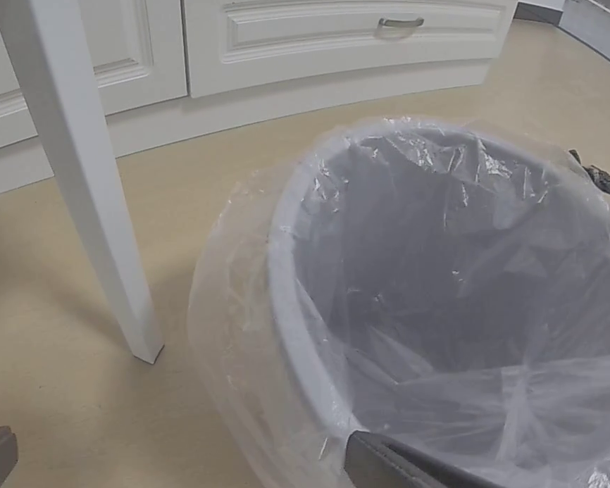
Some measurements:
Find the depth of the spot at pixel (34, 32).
The z-distance from the camera to the spot at pixel (34, 32) is 3.7 inches.
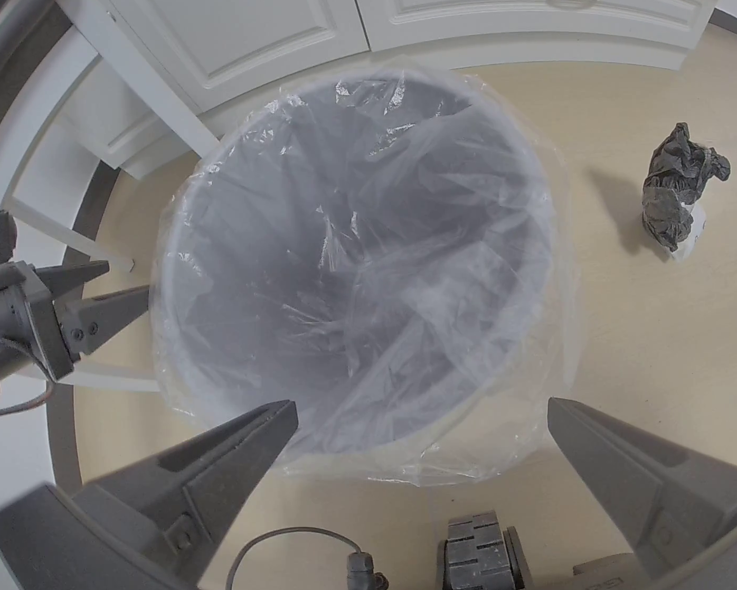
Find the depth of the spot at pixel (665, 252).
The z-distance from the camera to the spot at pixel (665, 252) is 9.8 inches.
